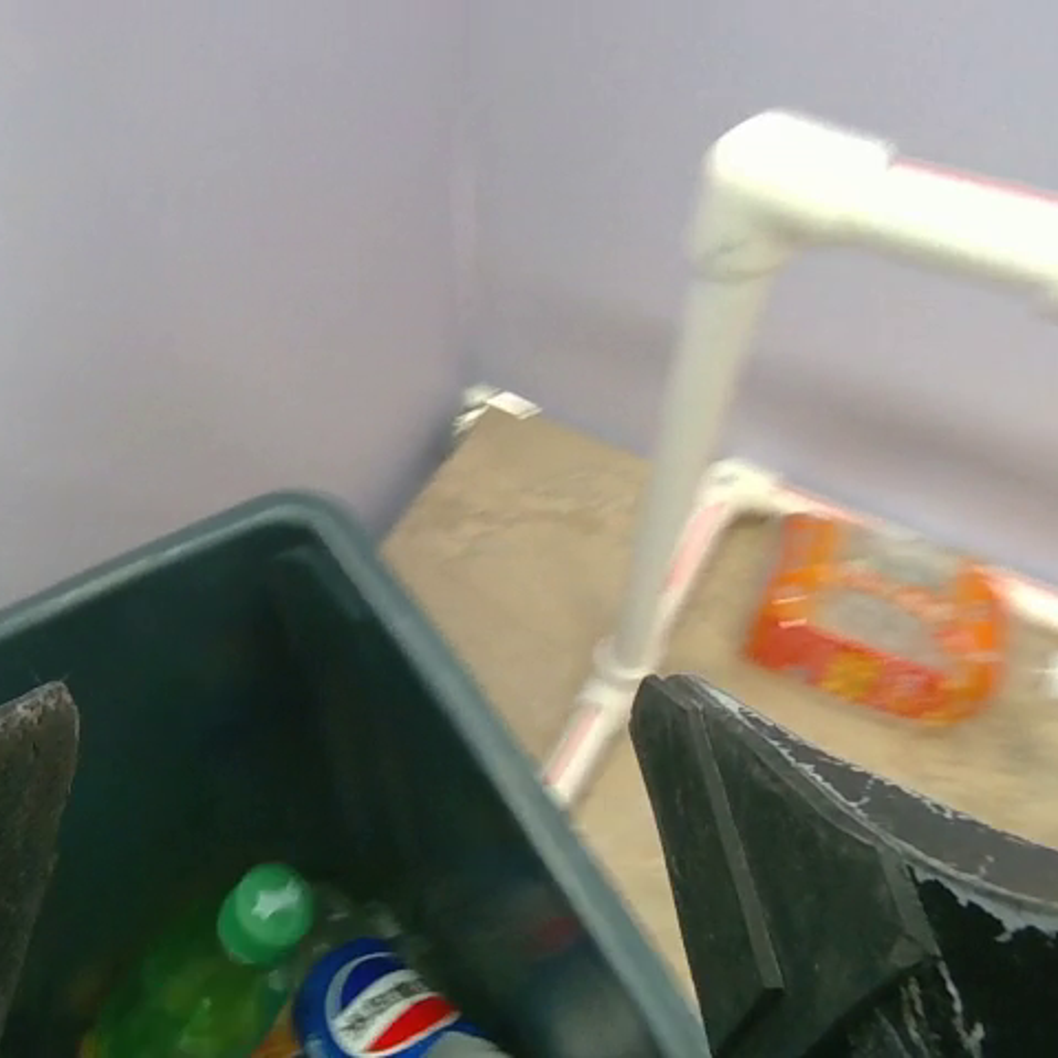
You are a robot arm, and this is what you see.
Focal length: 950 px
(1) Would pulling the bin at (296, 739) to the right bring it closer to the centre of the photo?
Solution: Yes.
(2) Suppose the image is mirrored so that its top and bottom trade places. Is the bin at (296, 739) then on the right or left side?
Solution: Left.
